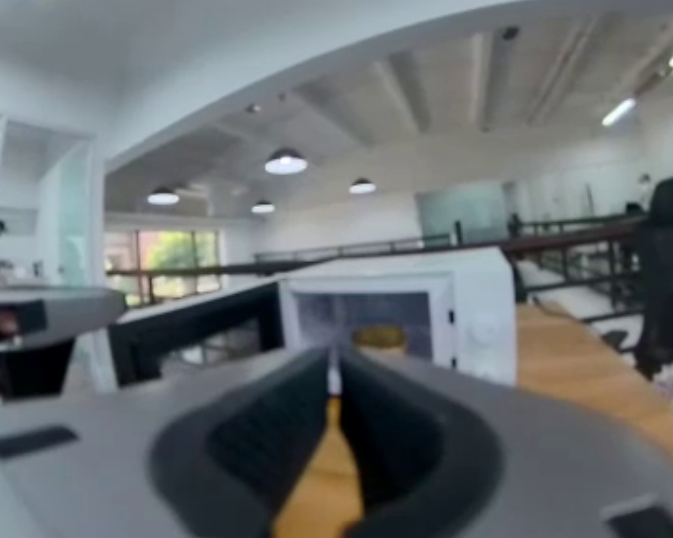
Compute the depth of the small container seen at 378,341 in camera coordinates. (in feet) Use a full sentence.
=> In this image, the depth of the small container seen at 378,341 is roughly 2.1 feet.
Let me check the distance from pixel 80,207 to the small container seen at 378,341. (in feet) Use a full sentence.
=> The direct distance between pixel 80,207 and the small container seen at 378,341 works out to 10.8 feet.
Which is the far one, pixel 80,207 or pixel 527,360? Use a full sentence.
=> Of pixel 80,207 and pixel 527,360, the more remote from the camera is pixel 80,207.
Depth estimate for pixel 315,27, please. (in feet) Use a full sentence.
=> The depth of pixel 315,27 is 4.3 feet.
